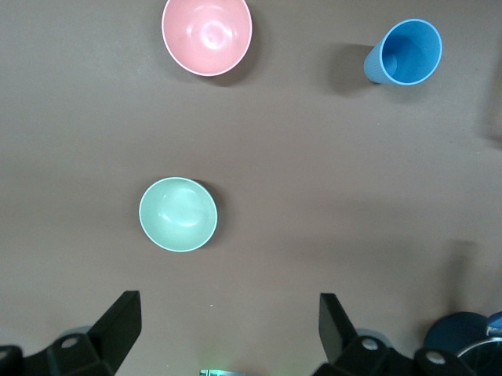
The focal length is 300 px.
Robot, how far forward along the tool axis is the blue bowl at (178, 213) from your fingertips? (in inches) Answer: That'd be 15.9 in.
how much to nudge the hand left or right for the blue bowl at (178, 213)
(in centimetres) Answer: About 12.5 cm left, I think.
